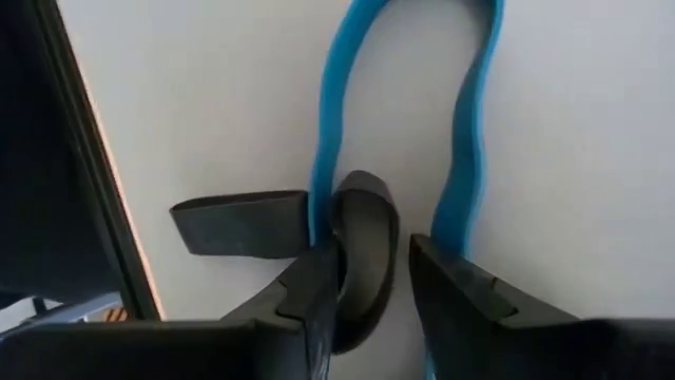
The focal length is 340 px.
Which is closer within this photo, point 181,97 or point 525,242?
point 525,242

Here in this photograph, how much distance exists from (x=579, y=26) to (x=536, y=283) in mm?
69

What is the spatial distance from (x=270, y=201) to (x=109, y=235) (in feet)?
0.322

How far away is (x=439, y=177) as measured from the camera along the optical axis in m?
0.103

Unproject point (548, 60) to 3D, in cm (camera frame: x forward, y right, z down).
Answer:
(9.0, 5.4, -3.4)

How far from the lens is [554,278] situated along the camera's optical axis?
0.096 meters

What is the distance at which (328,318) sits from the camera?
92mm

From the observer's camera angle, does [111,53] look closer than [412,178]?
No

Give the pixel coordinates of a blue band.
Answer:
(335, 127)

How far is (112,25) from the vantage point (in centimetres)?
14.5

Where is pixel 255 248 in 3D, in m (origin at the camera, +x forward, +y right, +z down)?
(0.120, -0.031, 0.020)

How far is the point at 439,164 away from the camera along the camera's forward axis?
4.02 inches

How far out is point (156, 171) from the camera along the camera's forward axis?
147 mm

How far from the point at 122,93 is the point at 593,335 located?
0.176 m

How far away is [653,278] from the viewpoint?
87 millimetres

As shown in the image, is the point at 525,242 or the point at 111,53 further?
the point at 111,53

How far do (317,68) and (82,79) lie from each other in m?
0.119

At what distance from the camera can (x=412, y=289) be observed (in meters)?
0.108
